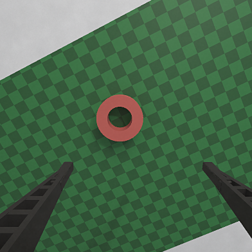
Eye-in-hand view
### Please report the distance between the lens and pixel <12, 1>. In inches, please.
Roughly 8.6 in from the viewpoint.

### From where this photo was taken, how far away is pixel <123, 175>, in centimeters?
The depth is 27.4 cm.

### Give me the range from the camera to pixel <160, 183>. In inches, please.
About 10.9 in.

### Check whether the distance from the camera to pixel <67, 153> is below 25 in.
yes

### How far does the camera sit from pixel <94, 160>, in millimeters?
Approximately 269 mm.

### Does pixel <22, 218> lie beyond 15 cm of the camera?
no

